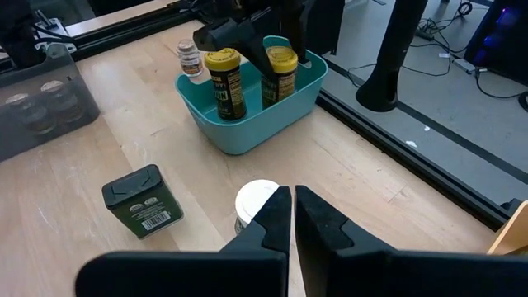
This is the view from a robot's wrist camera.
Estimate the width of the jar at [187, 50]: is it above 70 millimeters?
no
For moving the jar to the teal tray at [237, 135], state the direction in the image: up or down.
down
